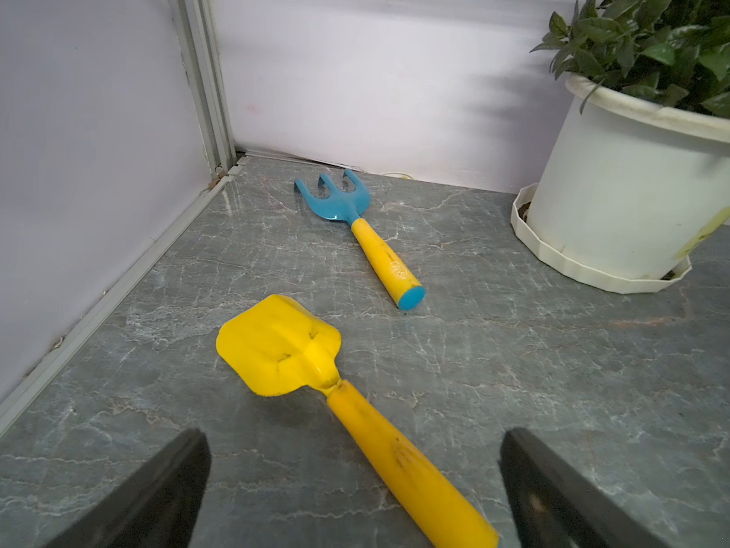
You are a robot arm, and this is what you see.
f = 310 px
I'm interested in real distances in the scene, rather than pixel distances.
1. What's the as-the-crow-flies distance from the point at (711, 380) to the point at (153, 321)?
16.7in
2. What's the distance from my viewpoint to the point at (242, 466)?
6.7in
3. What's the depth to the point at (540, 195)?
12.5in
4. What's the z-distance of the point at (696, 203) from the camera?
9.2in
